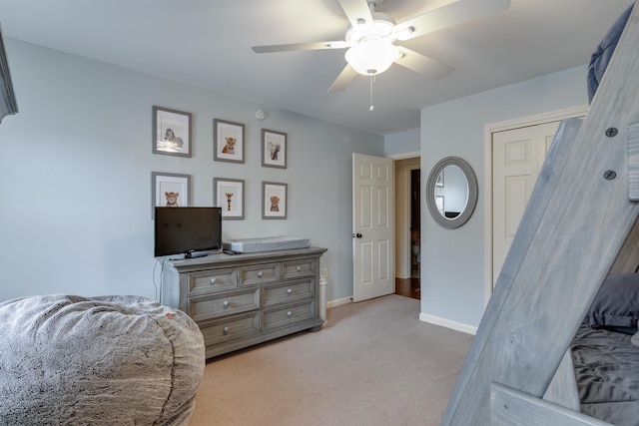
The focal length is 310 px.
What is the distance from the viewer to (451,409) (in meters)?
0.57

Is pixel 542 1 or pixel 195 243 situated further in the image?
pixel 195 243

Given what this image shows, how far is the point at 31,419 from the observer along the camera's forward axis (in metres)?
1.17

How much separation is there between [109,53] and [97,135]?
63 centimetres

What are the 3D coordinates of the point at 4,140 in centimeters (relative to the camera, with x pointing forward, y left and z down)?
(218, 218, -50)

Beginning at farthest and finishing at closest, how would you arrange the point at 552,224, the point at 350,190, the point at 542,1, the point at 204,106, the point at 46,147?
the point at 350,190 > the point at 204,106 > the point at 46,147 > the point at 542,1 > the point at 552,224

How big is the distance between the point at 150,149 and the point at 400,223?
14.8 feet

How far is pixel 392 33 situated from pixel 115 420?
7.22 feet

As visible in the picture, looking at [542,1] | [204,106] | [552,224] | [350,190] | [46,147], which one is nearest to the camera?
[552,224]

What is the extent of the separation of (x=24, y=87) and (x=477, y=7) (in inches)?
115

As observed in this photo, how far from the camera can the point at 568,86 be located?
2.66 metres

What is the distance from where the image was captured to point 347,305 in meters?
4.18

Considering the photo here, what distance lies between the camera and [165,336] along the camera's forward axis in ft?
5.21

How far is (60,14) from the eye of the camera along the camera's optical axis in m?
1.94

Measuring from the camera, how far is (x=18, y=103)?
87.0 inches

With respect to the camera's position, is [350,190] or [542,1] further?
[350,190]

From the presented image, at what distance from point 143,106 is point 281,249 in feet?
5.77

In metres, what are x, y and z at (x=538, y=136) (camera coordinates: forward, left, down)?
(2.85, -1.98, -0.70)

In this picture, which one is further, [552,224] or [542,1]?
[542,1]

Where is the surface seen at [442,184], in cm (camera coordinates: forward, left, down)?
(347, -136, -32)

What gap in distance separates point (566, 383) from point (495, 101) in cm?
305

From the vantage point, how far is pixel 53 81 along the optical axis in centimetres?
234

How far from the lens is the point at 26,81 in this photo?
225cm
